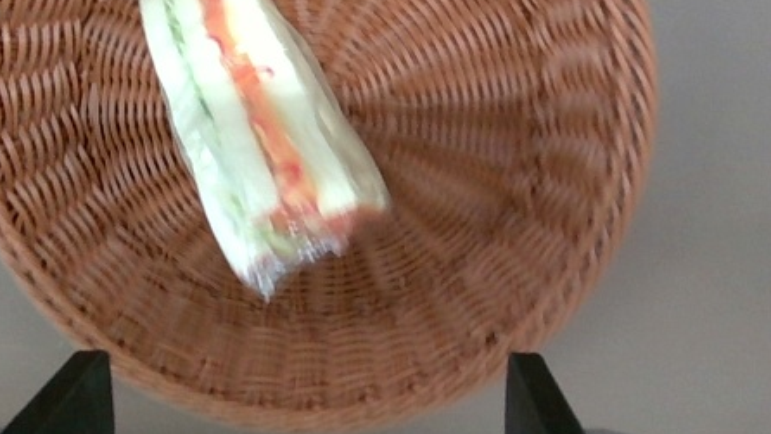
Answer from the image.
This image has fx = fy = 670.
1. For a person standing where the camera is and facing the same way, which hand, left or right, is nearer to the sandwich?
left
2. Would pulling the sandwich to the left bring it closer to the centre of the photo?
no
